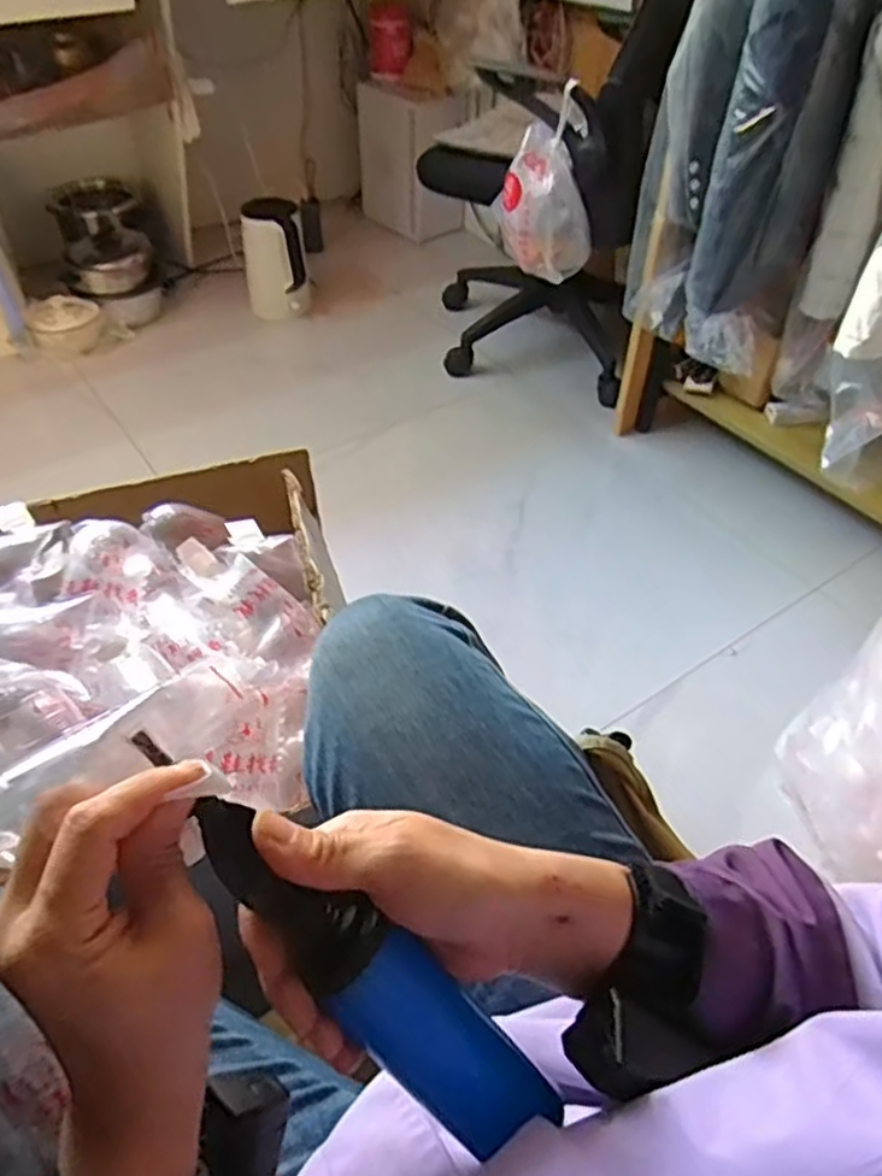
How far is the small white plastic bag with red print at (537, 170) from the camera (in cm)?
149.5
